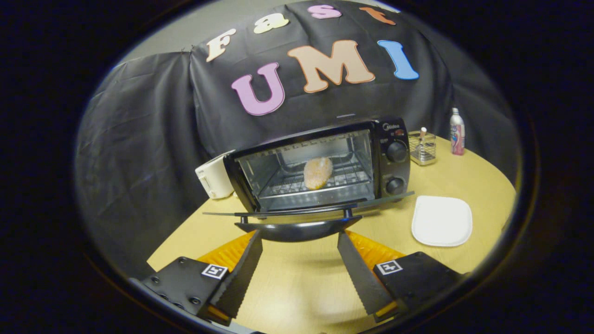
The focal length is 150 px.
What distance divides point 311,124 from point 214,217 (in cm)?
61.0

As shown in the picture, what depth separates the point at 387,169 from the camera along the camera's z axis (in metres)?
0.22

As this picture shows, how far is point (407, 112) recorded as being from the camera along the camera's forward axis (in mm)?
545

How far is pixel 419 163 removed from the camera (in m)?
0.36

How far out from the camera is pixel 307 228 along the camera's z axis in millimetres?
122

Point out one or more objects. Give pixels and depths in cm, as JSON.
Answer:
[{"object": "desk", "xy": [297, 279], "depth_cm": 17.6}, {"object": "black toaster oven", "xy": [397, 168], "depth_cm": 21.7}]

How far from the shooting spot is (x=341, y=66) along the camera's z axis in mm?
511

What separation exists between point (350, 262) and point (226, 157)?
0.27 m

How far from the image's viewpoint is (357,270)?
0.08m

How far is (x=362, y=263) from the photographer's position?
0.07 m

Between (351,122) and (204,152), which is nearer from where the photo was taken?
(351,122)

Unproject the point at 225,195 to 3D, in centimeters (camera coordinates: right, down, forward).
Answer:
(-29.6, 10.3, 54.1)

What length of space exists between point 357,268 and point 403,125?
222mm

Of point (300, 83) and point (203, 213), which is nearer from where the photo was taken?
point (203, 213)

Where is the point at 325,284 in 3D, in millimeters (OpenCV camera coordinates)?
(34, 180, 156)

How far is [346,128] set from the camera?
8.32 inches

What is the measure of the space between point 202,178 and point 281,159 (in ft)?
1.12

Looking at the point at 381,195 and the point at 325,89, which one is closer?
the point at 381,195
